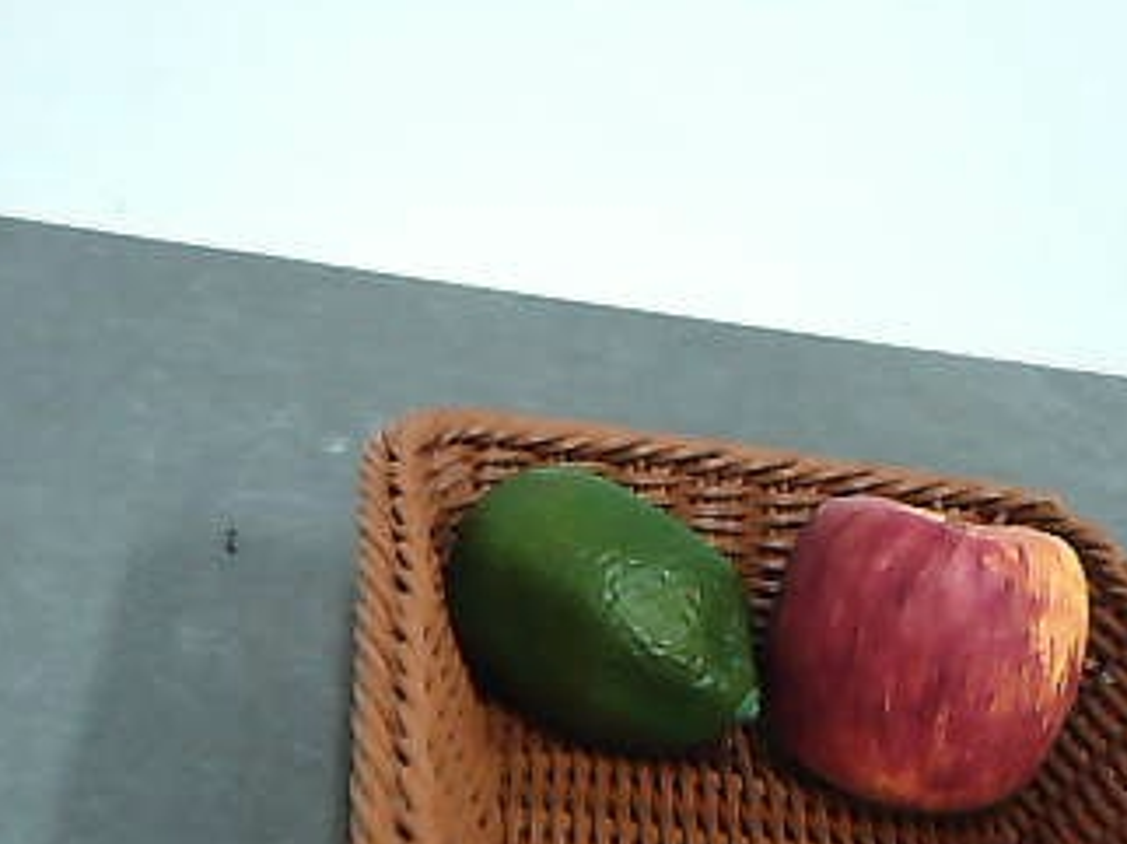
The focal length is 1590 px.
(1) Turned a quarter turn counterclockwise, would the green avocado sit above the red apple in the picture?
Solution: no
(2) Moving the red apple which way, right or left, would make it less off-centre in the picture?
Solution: left
